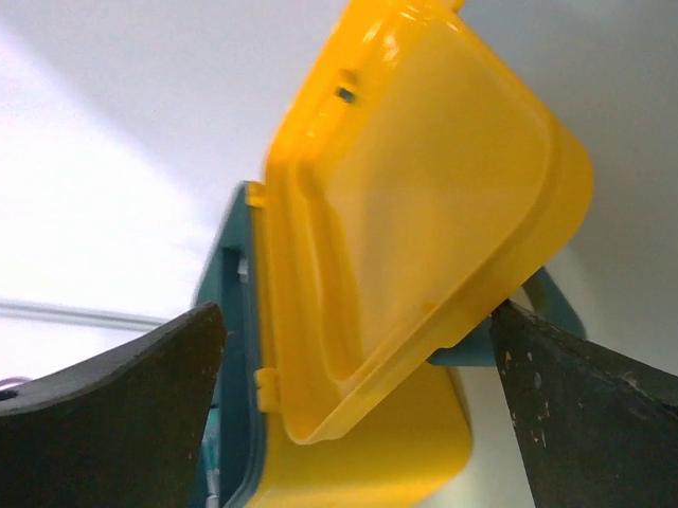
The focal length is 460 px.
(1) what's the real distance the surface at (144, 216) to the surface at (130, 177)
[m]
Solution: 0.098 meters
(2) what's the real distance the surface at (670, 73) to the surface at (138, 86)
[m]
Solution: 0.567 meters
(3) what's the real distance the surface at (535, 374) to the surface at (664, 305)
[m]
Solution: 0.117 meters
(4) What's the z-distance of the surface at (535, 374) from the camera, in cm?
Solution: 11.1 centimeters
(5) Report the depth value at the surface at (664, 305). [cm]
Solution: 18.6 centimeters
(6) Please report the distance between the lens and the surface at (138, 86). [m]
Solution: 0.580 meters
